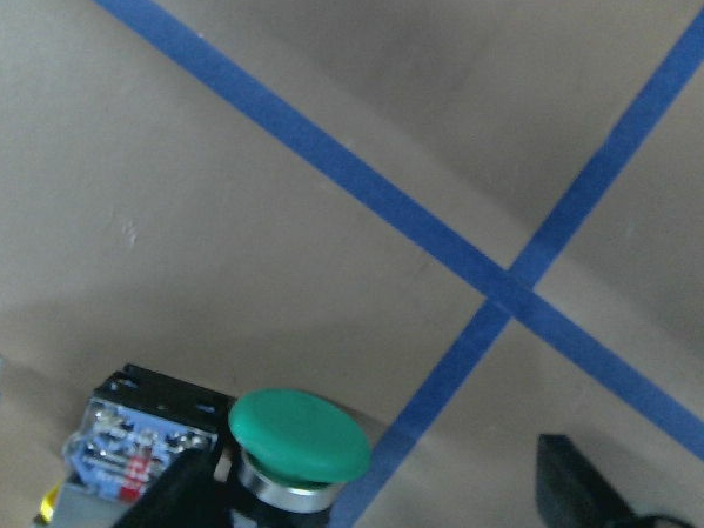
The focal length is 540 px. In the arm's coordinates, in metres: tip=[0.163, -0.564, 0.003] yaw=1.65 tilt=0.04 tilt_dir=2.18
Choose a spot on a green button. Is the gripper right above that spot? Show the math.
Green button: pixel (302, 440)
Where the gripper would land: (371, 436)
Error right in the picture ~ -0.020 m
Error up in the picture ~ 0.013 m
Picture right, in the arm's axes = (cos(yaw), sin(yaw)) = (cos(1.65), sin(1.65)) = (-0.079, 0.997)
Picture up, in the arm's axes = (-sin(yaw), cos(yaw)) = (-0.997, -0.079)
Move = error right * picture right + error up * picture up = -0.020 * (-0.079, 0.997) + 0.013 * (-0.997, -0.079) = (-0.011, -0.021) m
Goal = tip + move = (0.163, -0.564) + (-0.011, -0.021) = (0.152, -0.585) m
Length of the move = sqrt((-0.011)**2 + (-0.021)**2) = 0.024 m
Lined up (within 0.02 m)? 0.024 >= 0.02, so no
